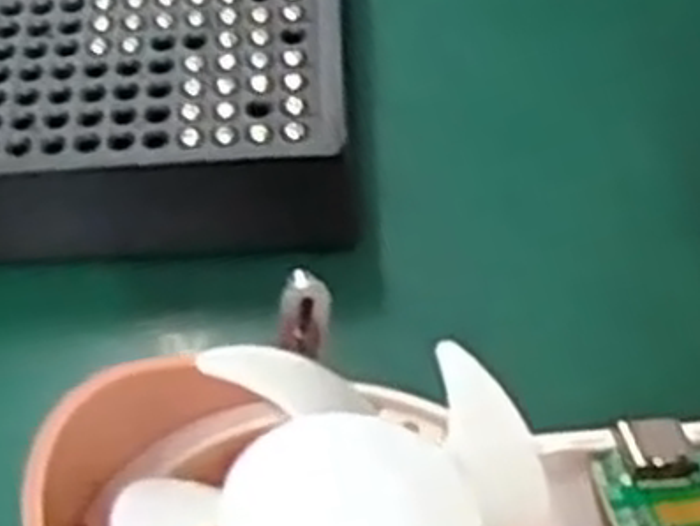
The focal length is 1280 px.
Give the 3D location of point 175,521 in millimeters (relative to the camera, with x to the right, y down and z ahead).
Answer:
(-18, 26, 130)

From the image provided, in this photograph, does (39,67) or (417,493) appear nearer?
(417,493)

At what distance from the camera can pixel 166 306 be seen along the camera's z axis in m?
0.219

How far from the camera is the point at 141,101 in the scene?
0.727 ft

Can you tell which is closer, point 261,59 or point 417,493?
point 417,493

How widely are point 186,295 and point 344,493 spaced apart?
91 mm

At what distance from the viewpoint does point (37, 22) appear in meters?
0.236

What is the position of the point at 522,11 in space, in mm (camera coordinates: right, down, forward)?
(34, -50, 255)

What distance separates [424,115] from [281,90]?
0.028 m

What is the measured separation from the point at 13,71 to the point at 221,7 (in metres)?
0.040

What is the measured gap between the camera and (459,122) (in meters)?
0.234

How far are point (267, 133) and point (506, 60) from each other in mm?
55

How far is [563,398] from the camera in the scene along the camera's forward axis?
8.10 inches

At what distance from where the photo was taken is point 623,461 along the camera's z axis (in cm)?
16.2

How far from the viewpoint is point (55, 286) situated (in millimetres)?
218

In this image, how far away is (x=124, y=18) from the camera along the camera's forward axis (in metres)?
0.234

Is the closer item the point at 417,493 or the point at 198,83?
the point at 417,493

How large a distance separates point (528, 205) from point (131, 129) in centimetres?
7.0

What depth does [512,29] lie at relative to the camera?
9.87 inches

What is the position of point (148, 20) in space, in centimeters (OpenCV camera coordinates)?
(-3.7, -4.5, 23.4)
